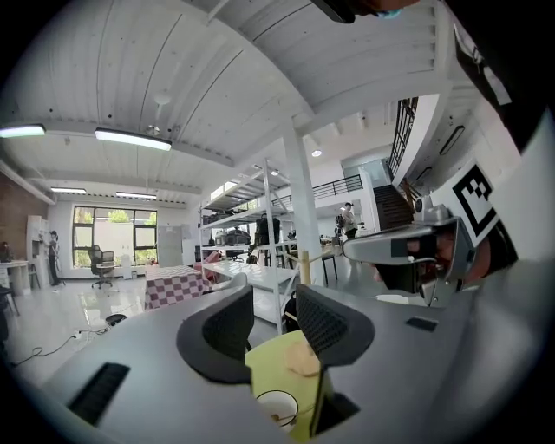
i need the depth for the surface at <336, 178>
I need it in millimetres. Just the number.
6966
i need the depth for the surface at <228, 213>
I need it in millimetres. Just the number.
2417
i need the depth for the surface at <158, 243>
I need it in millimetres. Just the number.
3913
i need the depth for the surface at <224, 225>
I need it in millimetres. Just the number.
2516
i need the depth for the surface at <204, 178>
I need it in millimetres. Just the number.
3335
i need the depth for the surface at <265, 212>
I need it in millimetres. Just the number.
1521
